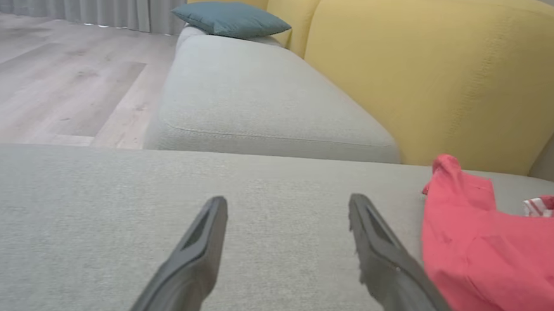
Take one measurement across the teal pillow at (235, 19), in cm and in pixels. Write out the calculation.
Physical span ≈ 65.2 cm
Edges: (172, 10), (290, 28)
Span in the image = √((290 − 172)² + (28 − 10)²) = 119 px
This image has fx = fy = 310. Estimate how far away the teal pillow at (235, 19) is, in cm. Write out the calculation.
Depth = focal length × physical span ÷ span in the image = 310 × 65.2 ÷ 119 = 169.8 cm
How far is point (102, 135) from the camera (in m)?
1.16
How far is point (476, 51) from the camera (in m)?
0.60
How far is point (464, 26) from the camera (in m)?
0.63
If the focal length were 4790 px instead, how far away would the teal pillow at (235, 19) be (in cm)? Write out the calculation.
Depth = focal length × physical span ÷ span in the image = 4790 × 65.2 ÷ 119 = 2624.4 cm
